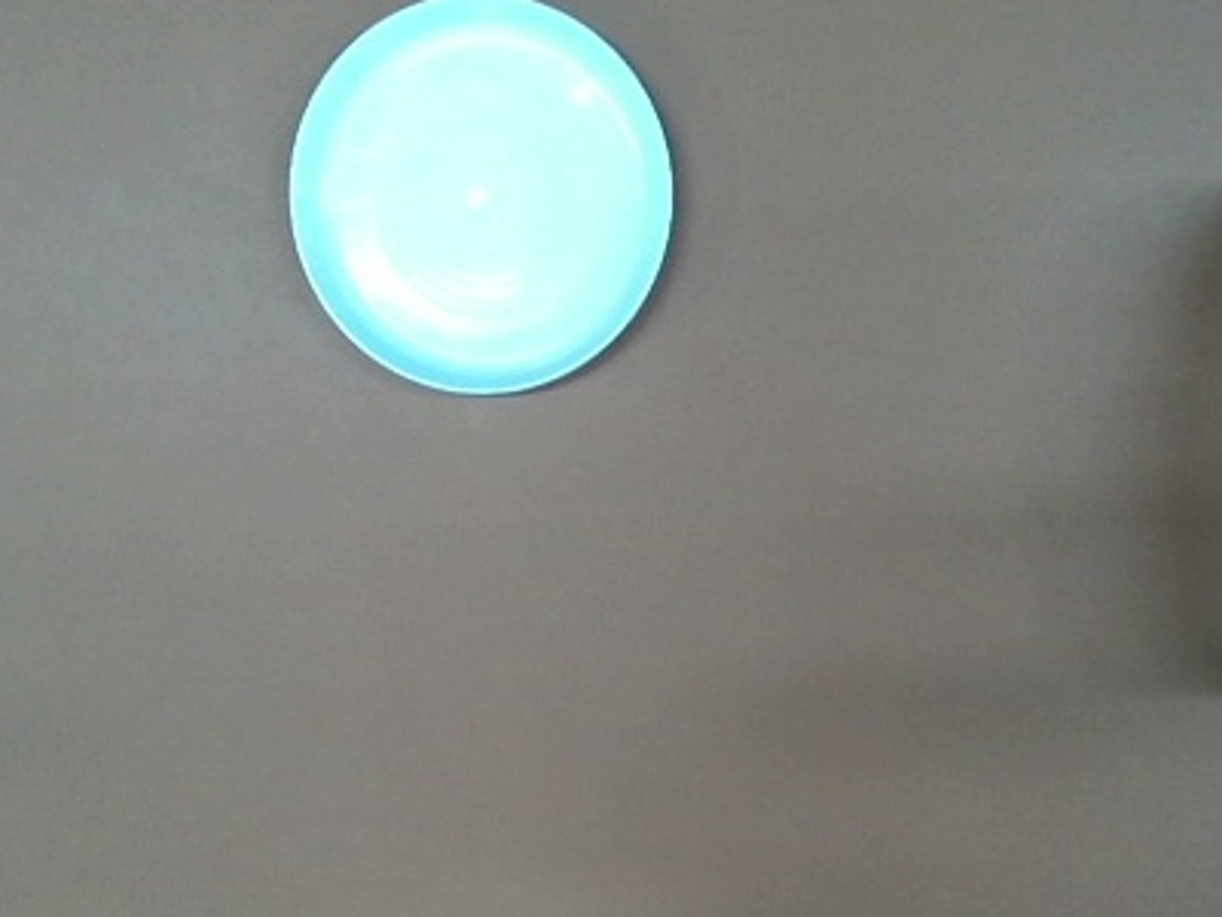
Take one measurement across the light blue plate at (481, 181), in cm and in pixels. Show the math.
True span: about 18.5 cm
Opposite edges: (288, 194), (670, 194)
Span in pixels = 670 - 288 = 382 px
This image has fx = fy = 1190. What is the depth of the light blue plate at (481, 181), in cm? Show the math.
Depth = focal length * true span / span in pixels = 1190 * 18.5 / 382 = 57.6 cm
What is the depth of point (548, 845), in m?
0.643
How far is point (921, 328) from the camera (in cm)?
58.6
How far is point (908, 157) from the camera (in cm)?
57.2
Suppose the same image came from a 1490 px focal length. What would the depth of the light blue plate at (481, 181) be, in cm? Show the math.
Depth = focal length * true span / span in pixels = 1490 * 18.5 / 382 = 72.2 cm
